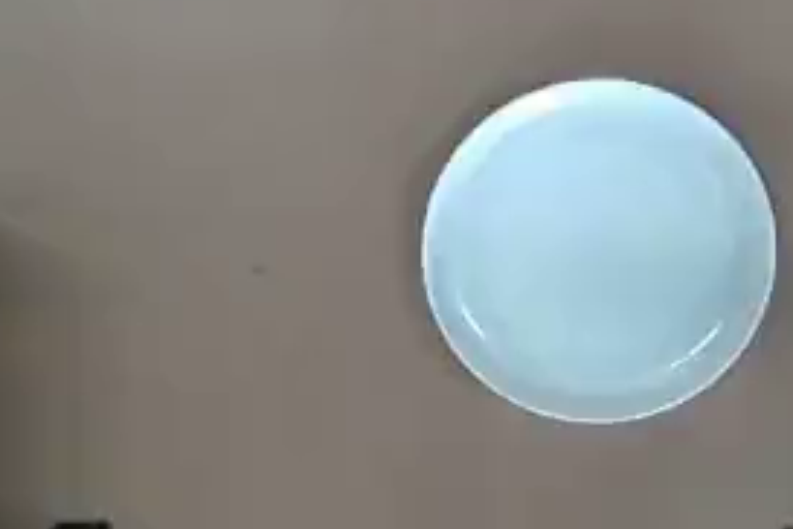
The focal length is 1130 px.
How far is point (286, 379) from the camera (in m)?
0.623
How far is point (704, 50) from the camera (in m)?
0.590
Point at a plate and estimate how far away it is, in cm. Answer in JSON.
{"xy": [596, 219], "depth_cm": 59.5}
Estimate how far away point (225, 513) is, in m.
0.637
